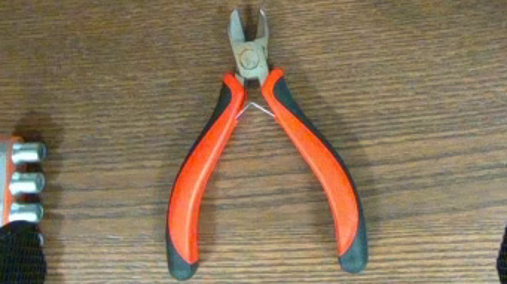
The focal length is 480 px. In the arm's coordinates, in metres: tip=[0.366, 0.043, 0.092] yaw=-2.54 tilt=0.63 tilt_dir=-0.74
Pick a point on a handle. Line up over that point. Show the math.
Handle: pixel (327, 167)
Where the gripper would land: (312, 199)
Error right in the picture ≈ 0.008 m
Error up in the picture ≈ 0.013 m
Picture right, in the arm's axes = (cos(yaw), sin(yaw)) = (cos(-2.54), sin(-2.54)) = (-0.824, -0.566)
Picture up, in the arm's axes = (-sin(yaw), cos(yaw)) = (0.566, -0.824)
Move = error right · picture right + error up · picture up = 0.008 · (-0.824, -0.566) + 0.013 · (0.566, -0.824) = (0.001, -0.015) m
Goal = tip + move = (0.366, 0.043) + (0.001, -0.015) = (0.367, 0.028) m
Distance to move = √(0.001² + (-0.015)²) = 0.015 m
Lined up to begin with (within 0.02 m)? 0.015 < 0.02, so yes
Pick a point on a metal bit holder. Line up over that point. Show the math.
Metal bit holder: pixel (14, 156)
Where the gripper would land: (312, 199)
Error right in the picture ≈ -0.121 m
Error up in the picture ≈ 0.014 m
Picture right, in the arm's axes = (cos(yaw), sin(yaw)) = (cos(-2.54), sin(-2.54)) = (-0.824, -0.566)
Picture up, in the arm's axes = (-sin(yaw), cos(yaw)) = (0.566, -0.824)
Move = error right · picture right + error up · picture up = -0.121 · (-0.824, -0.566) + 0.014 · (0.566, -0.824) = (0.108, 0.057) m
Goal = tip + move = (0.366, 0.043) + (0.108, 0.057) = (0.474, 0.100) m
Distance to move = √(0.108² + 0.057²) = 0.122 m
Lined up to begin with (within 0.02 m)? 0.122 ≥ 0.02, so no
